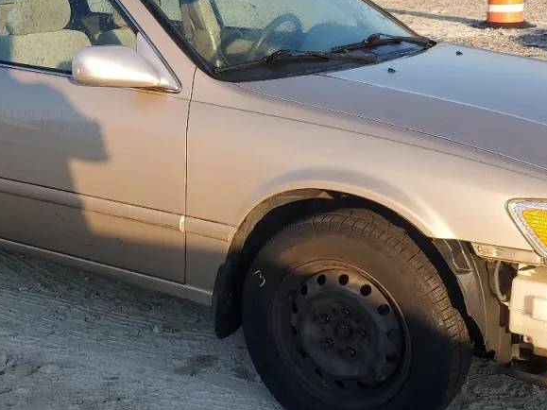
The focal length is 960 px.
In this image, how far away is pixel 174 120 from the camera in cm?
337

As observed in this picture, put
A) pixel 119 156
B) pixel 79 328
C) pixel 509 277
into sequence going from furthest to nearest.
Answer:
pixel 79 328 → pixel 119 156 → pixel 509 277

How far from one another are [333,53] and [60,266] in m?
1.87

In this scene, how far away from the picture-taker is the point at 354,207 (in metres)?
3.13

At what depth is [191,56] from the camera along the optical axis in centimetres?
345

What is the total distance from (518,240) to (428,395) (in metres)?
0.59

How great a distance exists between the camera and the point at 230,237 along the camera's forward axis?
3.32 metres

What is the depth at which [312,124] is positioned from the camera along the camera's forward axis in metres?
3.13

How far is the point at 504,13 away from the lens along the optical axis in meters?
14.8

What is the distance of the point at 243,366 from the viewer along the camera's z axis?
12.6 ft

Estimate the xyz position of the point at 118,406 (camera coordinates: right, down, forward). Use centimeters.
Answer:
(-56, 73, 349)

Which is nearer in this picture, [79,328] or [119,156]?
[119,156]

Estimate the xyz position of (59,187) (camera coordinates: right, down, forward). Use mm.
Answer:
(-832, -68, 3700)

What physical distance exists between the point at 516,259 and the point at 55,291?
7.99ft

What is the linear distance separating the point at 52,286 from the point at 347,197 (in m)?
1.97

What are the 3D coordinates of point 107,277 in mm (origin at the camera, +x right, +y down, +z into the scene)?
(-660, 286, 3784)

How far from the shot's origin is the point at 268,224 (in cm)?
333

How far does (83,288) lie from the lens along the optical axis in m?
4.55

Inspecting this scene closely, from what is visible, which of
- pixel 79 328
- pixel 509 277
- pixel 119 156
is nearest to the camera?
pixel 509 277

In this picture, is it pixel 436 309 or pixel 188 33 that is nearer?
pixel 436 309

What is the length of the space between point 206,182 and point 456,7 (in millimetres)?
17088

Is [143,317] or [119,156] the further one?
[143,317]

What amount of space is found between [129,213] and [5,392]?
2.71 ft
